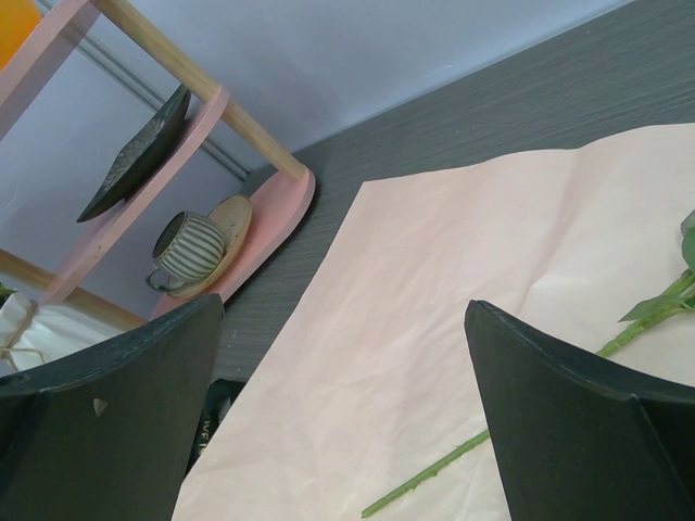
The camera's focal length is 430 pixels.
How far is it from the spot at 227,249 over to the striped cup located at 187,244? -> About 6.7 cm
Depth to the spot at 515,266, please. -> About 33.4 cm
Not the pixel distance, the real one: how far is the spot at 464,403 from the spot at 515,266? -> About 11.3 cm
